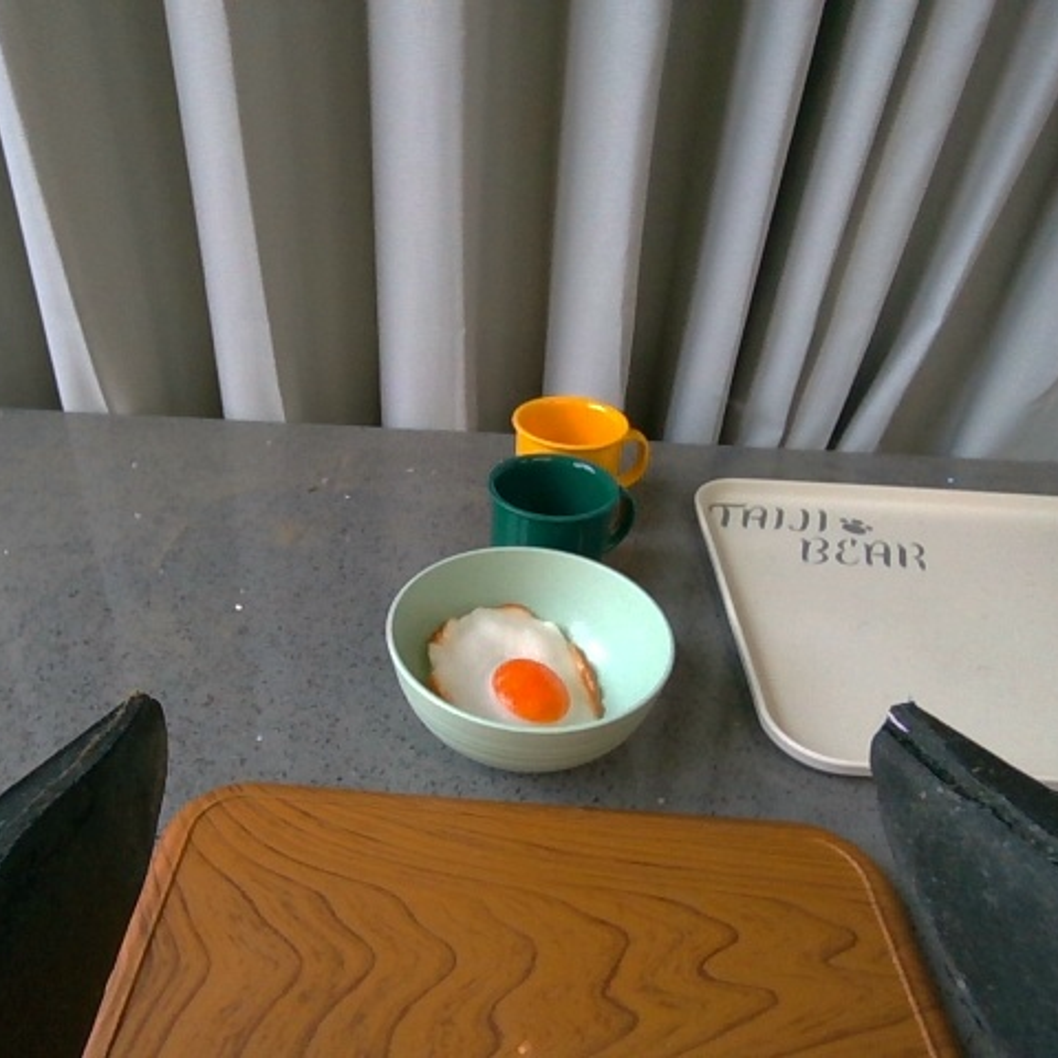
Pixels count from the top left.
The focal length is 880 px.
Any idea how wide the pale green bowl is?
About 12.3 cm
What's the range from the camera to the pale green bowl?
About 43.7 cm
